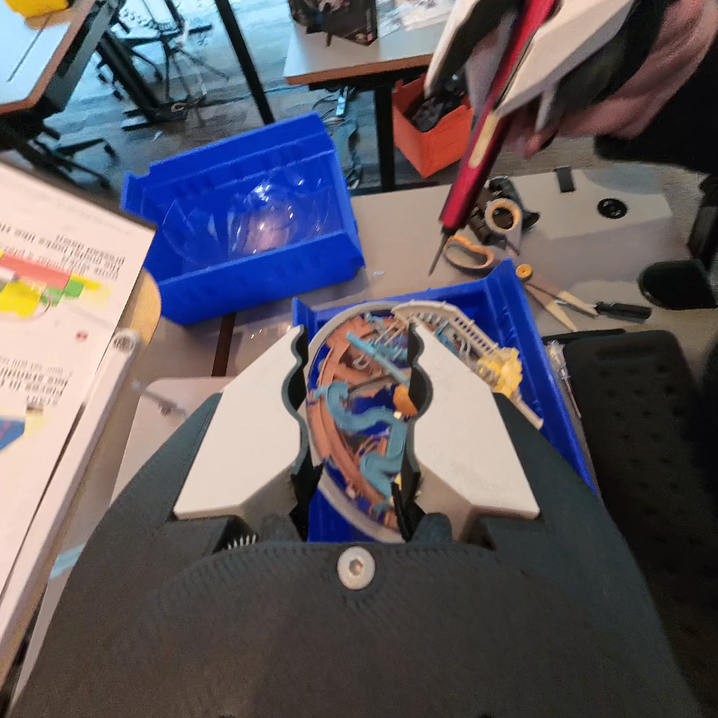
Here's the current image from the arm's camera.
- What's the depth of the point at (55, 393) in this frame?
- 203 millimetres
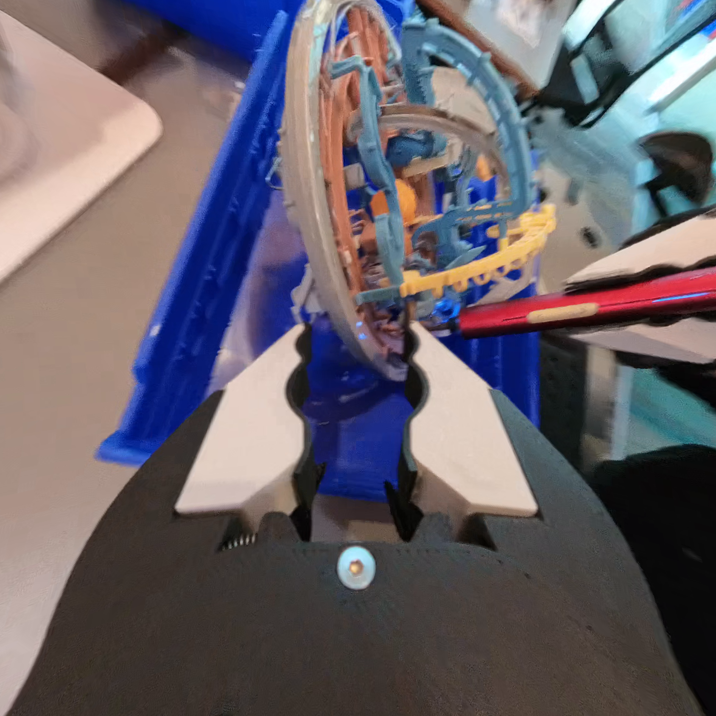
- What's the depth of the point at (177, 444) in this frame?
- 75 millimetres
